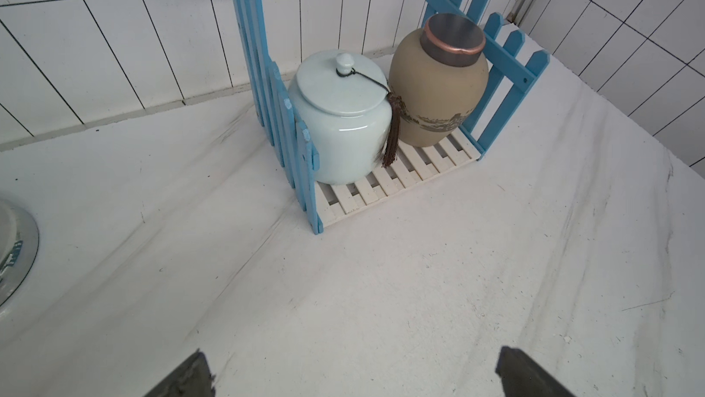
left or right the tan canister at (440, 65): right
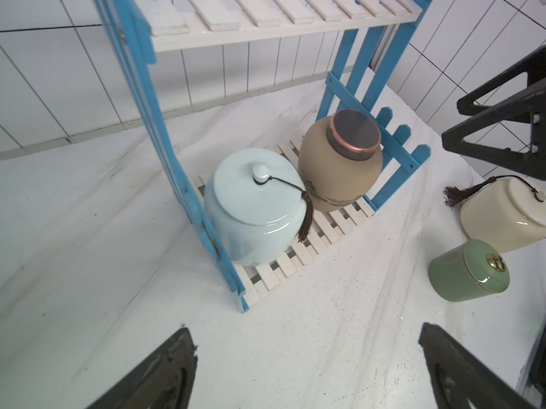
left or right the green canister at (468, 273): right
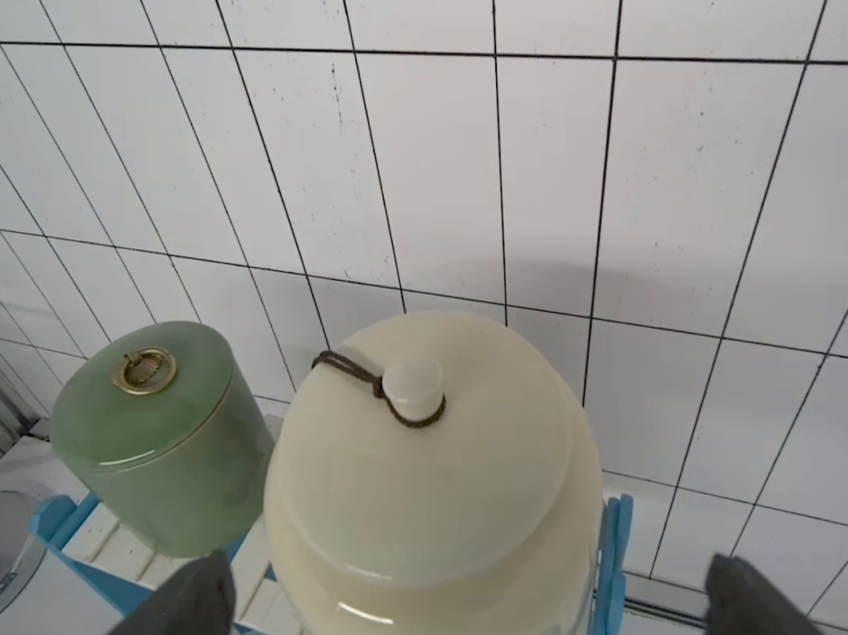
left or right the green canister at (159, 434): left
